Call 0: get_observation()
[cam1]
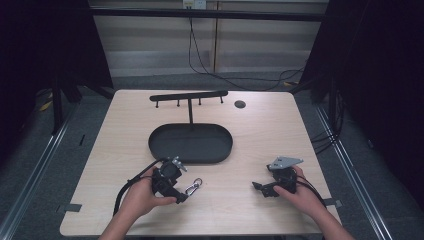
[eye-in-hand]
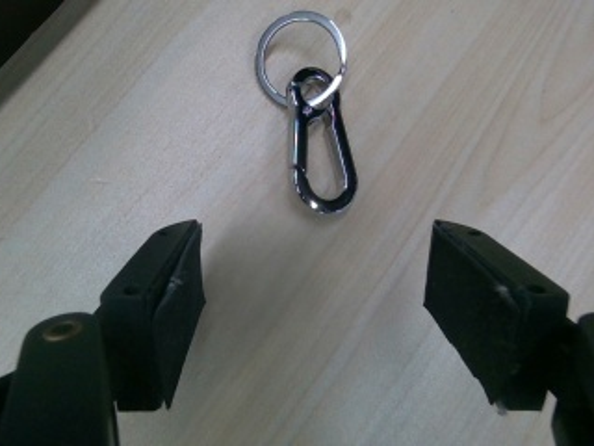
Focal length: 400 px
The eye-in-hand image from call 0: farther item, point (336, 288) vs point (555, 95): point (555, 95)
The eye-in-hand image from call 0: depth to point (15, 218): 118mm
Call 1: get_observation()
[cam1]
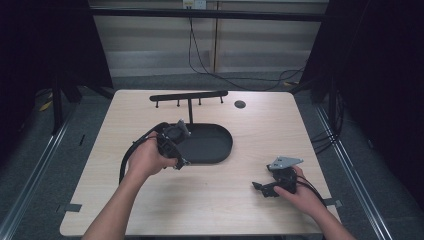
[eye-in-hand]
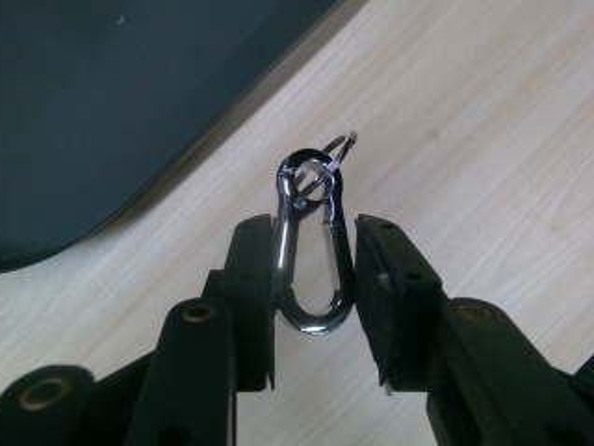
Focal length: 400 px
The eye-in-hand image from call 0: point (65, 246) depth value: 120mm
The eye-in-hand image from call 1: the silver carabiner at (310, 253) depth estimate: 192mm
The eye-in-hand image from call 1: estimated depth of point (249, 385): 78mm
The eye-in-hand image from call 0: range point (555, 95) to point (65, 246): 180mm
